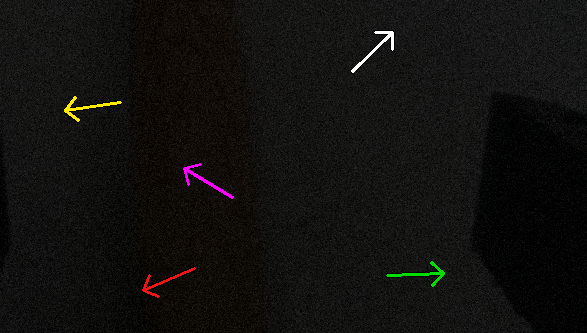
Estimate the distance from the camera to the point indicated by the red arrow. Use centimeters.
12.3
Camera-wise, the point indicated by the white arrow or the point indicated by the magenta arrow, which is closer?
point indicated by the magenta arrow
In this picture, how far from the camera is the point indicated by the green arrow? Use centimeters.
14.7
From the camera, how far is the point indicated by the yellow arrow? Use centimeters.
14.6
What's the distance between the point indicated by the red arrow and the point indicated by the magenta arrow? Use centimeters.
2.2
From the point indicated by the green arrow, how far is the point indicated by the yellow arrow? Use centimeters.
8.0
